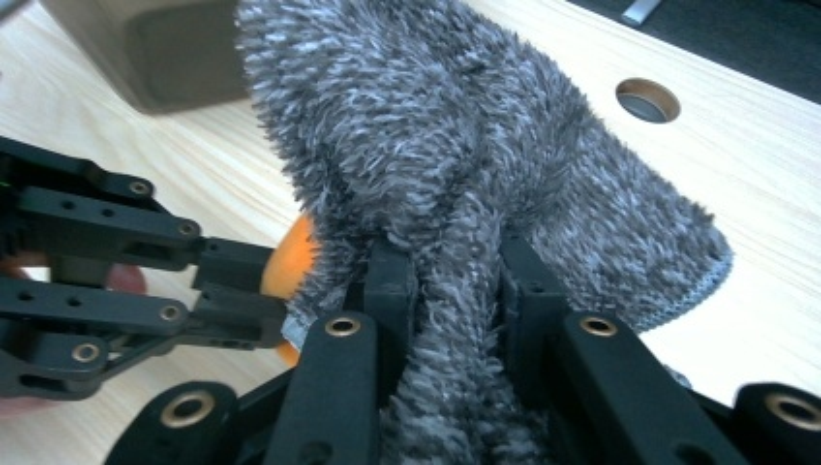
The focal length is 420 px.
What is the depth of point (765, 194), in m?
0.28
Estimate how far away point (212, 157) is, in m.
0.27
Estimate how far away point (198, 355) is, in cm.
20.6
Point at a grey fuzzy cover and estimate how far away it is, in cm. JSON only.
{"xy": [465, 163], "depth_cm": 8.9}
